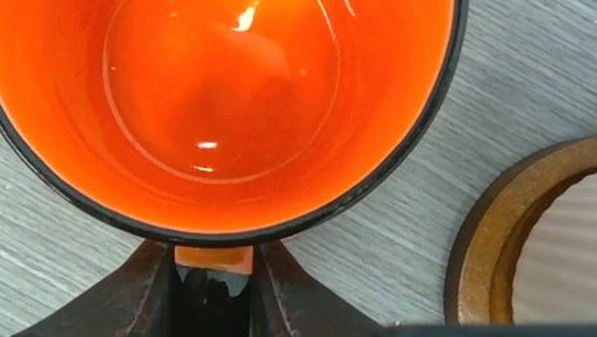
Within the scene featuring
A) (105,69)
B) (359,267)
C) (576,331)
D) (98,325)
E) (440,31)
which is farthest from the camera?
(359,267)

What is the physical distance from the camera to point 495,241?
0.189m

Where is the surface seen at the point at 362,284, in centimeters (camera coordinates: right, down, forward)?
(2.0, 3.8, 19.3)

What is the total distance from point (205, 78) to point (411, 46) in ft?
0.180

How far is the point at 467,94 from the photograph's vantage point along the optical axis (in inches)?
7.81

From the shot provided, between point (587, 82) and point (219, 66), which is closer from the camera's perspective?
point (219, 66)

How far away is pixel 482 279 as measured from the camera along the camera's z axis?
0.189 m

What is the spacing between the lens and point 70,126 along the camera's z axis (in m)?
0.114

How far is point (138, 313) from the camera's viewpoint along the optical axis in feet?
0.283

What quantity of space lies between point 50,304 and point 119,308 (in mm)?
110

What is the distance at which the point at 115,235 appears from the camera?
0.183m

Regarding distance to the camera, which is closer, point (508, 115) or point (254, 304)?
point (254, 304)

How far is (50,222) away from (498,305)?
14.6 cm

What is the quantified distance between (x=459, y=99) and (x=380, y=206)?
4.4cm

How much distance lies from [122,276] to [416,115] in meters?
0.060

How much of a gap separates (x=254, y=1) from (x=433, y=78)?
58 millimetres

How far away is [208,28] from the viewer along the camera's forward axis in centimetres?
13.9

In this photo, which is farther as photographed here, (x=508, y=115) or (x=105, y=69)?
(x=508, y=115)

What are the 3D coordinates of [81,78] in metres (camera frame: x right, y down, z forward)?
(-0.050, -0.021, 0.125)

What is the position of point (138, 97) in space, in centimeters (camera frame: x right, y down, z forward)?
(-4.0, -1.8, 13.8)

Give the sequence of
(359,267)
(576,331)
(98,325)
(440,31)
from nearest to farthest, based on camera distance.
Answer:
(576,331) → (98,325) → (440,31) → (359,267)

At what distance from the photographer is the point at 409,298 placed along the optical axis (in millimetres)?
195

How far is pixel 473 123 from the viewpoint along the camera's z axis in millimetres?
198
